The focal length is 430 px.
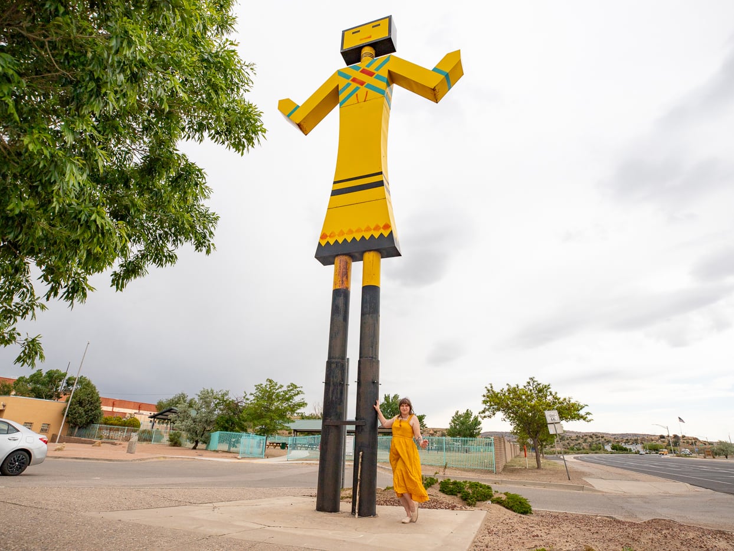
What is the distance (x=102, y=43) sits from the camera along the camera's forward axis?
372 cm

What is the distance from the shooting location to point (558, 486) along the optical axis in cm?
1472

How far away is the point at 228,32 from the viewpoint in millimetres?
8540

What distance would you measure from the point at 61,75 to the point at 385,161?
14.8 ft

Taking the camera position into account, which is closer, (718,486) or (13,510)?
(13,510)

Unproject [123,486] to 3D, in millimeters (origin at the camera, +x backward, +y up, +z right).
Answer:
(-8541, -4108, -4750)

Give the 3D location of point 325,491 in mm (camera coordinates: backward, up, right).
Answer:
(-5946, -2951, -557)

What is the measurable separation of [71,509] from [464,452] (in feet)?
62.3

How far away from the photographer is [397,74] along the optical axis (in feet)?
25.0

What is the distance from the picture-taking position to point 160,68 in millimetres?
4997

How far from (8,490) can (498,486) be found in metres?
13.6

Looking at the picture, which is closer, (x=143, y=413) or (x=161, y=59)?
(x=161, y=59)

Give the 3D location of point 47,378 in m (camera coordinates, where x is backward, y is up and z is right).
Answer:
(-56.64, -13.23, -41.12)

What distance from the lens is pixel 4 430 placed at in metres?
9.92

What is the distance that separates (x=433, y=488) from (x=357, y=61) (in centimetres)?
885

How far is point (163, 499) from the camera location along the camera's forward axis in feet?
21.9

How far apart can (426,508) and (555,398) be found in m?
17.2

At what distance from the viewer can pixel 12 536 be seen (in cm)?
376

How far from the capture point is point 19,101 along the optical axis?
3800 mm

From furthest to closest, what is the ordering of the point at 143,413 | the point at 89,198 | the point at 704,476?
1. the point at 143,413
2. the point at 704,476
3. the point at 89,198

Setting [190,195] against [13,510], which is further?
[190,195]

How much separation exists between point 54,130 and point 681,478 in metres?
24.8

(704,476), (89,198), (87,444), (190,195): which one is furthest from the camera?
(87,444)
